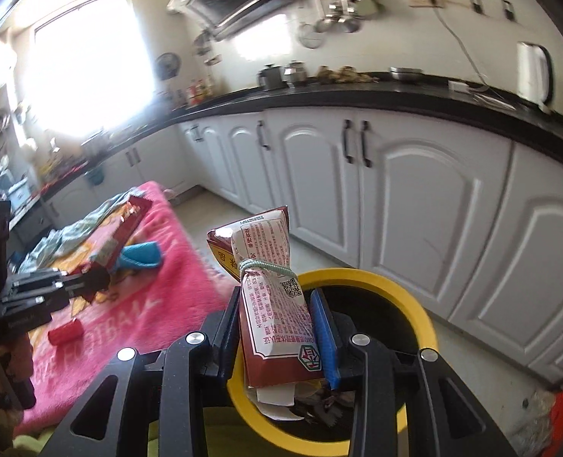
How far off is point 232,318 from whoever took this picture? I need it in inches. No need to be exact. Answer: 4
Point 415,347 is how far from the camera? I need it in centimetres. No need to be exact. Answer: 24
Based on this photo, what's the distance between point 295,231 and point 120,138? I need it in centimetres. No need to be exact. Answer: 180
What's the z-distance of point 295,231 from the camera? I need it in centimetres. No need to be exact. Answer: 109
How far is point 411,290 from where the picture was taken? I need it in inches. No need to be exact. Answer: 27
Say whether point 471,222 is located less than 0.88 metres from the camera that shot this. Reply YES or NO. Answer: YES
